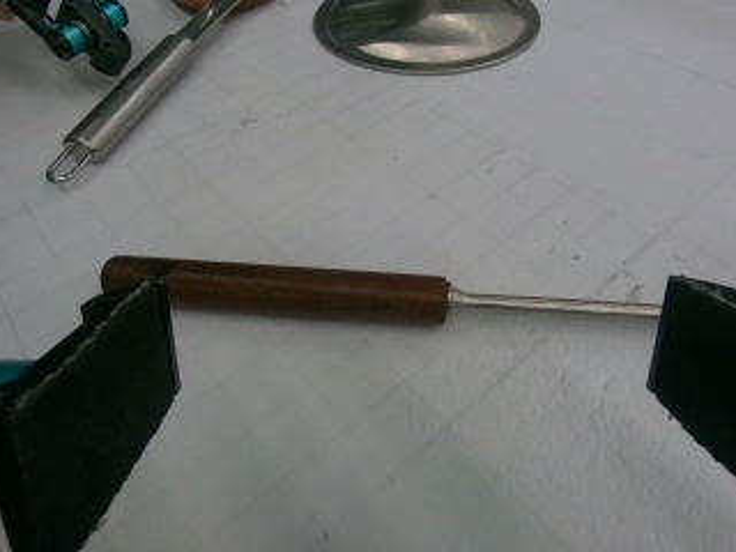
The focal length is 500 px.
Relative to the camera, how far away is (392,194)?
22.3 centimetres

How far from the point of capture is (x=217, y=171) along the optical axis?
0.24 m

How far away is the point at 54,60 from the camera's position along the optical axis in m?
0.31

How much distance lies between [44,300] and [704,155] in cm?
29.2

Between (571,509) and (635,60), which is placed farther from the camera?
(635,60)

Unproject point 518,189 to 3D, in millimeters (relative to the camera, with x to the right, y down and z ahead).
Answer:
(67, -38, 222)

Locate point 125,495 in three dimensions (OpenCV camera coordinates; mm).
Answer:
(-71, 64, 144)

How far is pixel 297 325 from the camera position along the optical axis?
0.18 metres

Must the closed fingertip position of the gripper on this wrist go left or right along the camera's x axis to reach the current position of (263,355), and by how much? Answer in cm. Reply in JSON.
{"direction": "left", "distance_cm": 4.3}

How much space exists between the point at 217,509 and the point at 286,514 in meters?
0.02

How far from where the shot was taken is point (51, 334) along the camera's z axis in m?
0.18

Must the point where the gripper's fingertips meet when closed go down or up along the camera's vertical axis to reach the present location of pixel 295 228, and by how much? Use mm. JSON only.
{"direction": "up", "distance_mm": 26}

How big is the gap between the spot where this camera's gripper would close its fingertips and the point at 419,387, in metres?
0.06

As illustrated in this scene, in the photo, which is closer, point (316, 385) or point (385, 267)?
point (316, 385)

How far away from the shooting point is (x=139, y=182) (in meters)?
0.23

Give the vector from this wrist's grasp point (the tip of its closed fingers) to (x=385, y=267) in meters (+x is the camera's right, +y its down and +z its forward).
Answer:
(0.000, -0.009, 0.083)

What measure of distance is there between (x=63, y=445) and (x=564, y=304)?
160 mm

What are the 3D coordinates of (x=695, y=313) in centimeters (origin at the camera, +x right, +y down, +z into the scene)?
(5.3, 0.6, 8.1)

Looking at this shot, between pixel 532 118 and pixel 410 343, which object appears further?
pixel 532 118

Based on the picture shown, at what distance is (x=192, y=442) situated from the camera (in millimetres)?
154

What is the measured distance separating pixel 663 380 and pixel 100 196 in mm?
231

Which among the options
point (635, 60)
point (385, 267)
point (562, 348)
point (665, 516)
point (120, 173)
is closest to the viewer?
point (665, 516)

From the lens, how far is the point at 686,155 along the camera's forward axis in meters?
0.23

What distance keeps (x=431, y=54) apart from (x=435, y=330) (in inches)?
7.52

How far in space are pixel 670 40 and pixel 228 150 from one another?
270 millimetres

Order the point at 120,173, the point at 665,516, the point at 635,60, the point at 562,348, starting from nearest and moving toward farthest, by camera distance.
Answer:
the point at 665,516
the point at 562,348
the point at 120,173
the point at 635,60

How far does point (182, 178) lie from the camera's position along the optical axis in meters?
0.23
